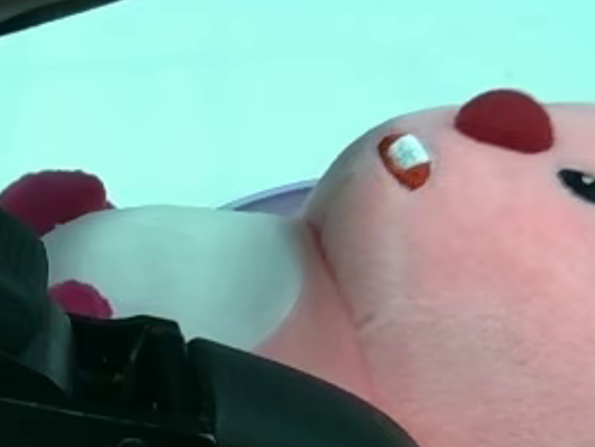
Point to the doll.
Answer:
(547, 322)

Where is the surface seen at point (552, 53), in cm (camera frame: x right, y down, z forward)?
(11.4, -7.7, 40.5)

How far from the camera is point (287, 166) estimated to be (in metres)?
0.347

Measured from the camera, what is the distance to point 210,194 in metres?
0.333

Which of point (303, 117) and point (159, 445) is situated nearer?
point (159, 445)

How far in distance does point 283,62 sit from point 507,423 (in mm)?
268

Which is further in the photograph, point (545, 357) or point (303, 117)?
point (303, 117)

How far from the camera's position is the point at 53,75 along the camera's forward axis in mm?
390

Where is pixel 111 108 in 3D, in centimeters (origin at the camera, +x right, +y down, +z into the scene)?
(-8.1, -5.0, 37.3)

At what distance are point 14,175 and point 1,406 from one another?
0.879 feet

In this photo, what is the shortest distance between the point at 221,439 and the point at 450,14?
1.200 feet

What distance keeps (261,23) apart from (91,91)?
0.094 metres

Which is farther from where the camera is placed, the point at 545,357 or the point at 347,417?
the point at 545,357

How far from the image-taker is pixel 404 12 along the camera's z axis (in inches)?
16.97

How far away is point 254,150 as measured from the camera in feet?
1.157

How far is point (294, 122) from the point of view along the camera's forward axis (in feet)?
1.206

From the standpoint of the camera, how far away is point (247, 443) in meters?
0.100

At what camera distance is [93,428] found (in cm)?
9.2
